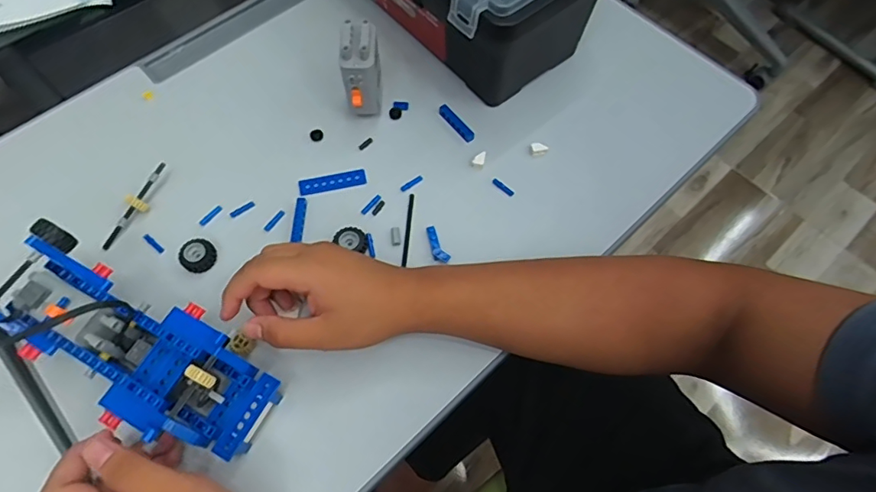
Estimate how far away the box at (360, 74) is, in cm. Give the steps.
Edges: (357, 22), (363, 115)
True size ≈ 9.0 cm
Size in the image = √((363 - 357)² + (115 - 22)²) = 93 px
Focal length ≈ 500 px
Distance from the camera = focal length · true size / size in the image = 500 · 9.0 / 93 = 48.4 cm
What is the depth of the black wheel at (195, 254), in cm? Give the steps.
Edges: (178, 256), (217, 256)
True size ≈ 3.5 cm
Size in the image = 217 - 178 = 39 px
Distance from the camera = focal length · true size / size in the image = 500 · 3.5 / 39 = 44.9 cm
